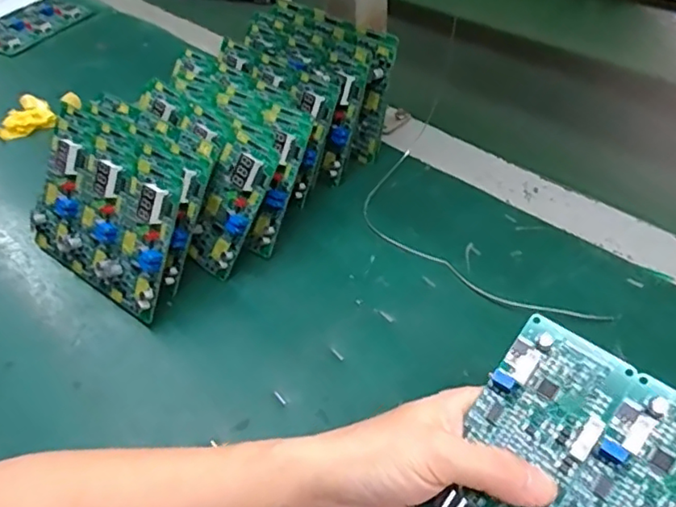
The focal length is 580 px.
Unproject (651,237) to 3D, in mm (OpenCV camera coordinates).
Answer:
(230, -12, 423)

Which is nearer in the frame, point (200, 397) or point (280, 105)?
point (200, 397)

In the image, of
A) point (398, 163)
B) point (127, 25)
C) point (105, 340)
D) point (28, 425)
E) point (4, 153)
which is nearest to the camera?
point (28, 425)

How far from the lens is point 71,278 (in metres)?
0.449

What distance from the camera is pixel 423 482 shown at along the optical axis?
0.239 m

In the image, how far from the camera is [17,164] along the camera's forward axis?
1.792ft

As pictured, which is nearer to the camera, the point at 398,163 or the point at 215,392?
the point at 215,392

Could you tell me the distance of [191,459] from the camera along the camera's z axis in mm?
272

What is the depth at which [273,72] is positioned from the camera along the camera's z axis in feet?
1.568

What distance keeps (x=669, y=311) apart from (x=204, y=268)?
1.062ft

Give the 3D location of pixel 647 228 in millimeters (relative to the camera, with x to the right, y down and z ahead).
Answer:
(230, -19, 429)

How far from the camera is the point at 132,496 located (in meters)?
0.263

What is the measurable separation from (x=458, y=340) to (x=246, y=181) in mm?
181

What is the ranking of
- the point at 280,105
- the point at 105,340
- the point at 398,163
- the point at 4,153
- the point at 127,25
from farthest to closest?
the point at 127,25 > the point at 4,153 > the point at 398,163 > the point at 280,105 > the point at 105,340

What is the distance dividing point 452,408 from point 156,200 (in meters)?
0.228

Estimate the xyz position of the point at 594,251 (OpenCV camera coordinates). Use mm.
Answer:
(186, -1, 418)

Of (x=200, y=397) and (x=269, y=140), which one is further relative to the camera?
(x=269, y=140)

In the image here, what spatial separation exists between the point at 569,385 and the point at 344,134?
28.5 cm

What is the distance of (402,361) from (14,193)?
0.381 metres

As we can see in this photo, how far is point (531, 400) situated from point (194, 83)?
365 millimetres

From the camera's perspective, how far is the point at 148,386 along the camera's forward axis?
37.1cm

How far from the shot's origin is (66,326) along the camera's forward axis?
1.339 feet

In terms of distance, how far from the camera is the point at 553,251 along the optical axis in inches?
16.69
